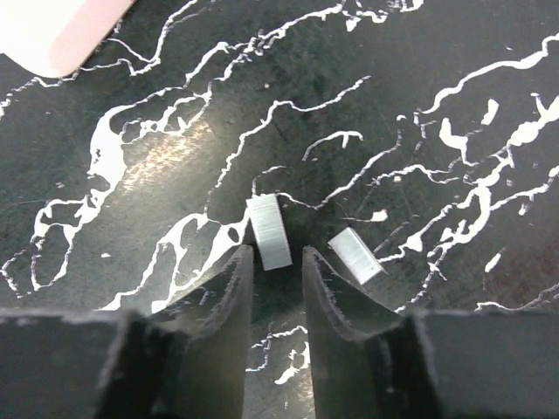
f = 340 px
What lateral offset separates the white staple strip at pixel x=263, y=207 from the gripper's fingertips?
For the white staple strip at pixel x=263, y=207: 0.7 cm to the left.
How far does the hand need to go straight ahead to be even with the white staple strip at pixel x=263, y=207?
1.8 cm forward.
